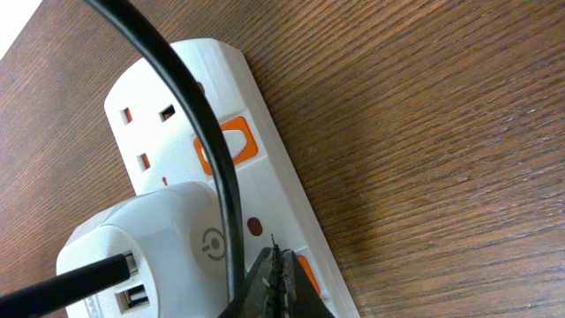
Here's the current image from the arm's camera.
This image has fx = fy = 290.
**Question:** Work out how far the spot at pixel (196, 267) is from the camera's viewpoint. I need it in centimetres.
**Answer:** Approximately 7.7 cm

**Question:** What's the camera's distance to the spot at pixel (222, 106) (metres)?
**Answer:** Approximately 0.106 m

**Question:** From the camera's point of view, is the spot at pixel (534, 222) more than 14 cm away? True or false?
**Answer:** False

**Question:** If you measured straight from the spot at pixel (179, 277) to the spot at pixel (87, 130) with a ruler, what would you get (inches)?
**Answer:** Approximately 6.0 in

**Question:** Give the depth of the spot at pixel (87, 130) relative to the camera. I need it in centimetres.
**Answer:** Approximately 18.2 cm

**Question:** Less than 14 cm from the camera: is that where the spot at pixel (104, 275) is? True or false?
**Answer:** True

